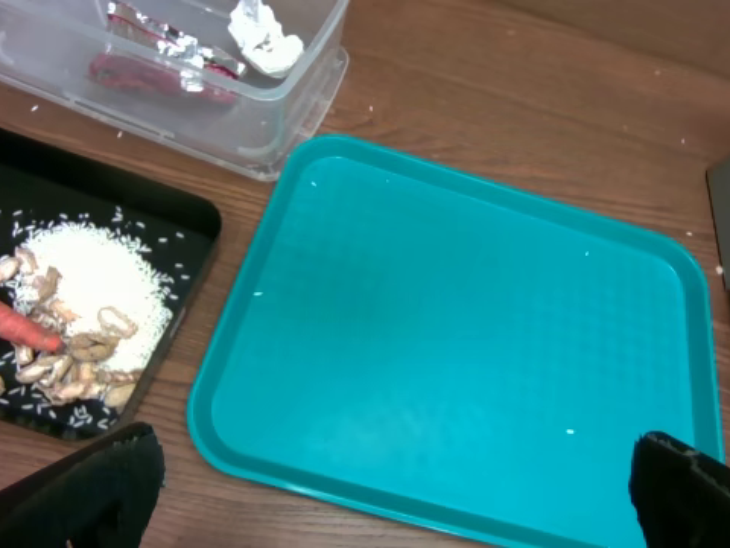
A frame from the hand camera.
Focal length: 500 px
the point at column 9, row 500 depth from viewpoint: 7 cm
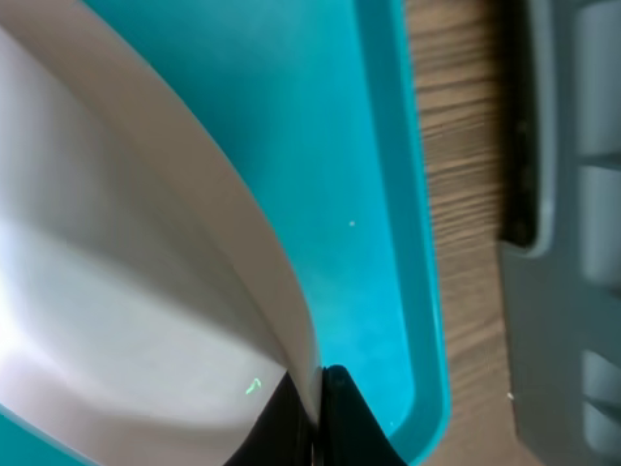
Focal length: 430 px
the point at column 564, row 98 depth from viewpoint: 15 cm
